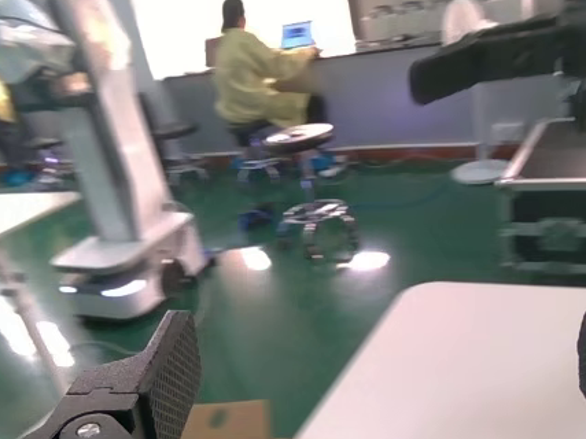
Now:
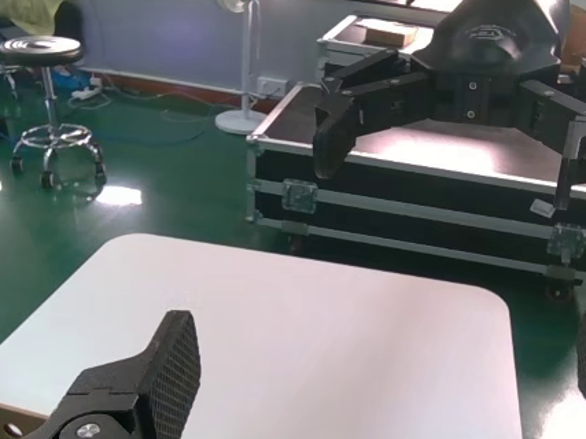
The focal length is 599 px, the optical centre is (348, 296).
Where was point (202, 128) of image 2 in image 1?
[440, 184]
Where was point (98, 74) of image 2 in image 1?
[342, 152]
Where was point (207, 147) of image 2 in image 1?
[448, 201]
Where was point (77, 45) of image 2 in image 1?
[330, 127]
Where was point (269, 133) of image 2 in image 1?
[522, 174]
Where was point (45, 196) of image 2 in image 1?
[308, 267]
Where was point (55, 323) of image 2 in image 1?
[371, 375]
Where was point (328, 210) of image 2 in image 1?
out of view
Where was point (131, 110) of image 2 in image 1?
[373, 179]
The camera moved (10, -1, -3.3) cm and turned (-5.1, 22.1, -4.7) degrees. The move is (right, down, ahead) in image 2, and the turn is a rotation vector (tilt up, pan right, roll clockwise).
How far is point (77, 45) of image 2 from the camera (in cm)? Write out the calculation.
In image 1: (330, 127)
Lens distortion: small
Without the rotation = (330, 127) rotated by (5.1, -22.1, 4.7) degrees = (98, 38)
Parallax in x = 98 - 77 = 21 px
Pixels from centre = 98 - 348 = -250 px
Depth = (focal length · move right - pixels from centre · move ahead) / parallax = (599 · 10 - (-250) · (-3.3)) / 21 = (5990 - 825) / 21 = 5165 / 21 = 246.0 cm
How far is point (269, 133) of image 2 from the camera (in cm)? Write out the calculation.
In image 1: (522, 174)
Lens distortion: small
Without the rotation = (522, 174) rotated by (5.1, -22.1, 4.7) degrees = (299, 128)
Parallax in x = 299 - 269 = 30 px
Pixels from centre = 299 - 348 = -49 px
Depth = (focal length · move right - pixels from centre · move ahead) / parallax = (599 · 10 - (-49) · (-3.3)) / 30 = (5990 - 161.7) / 30 = 5828.3 / 30 = 194.3 cm
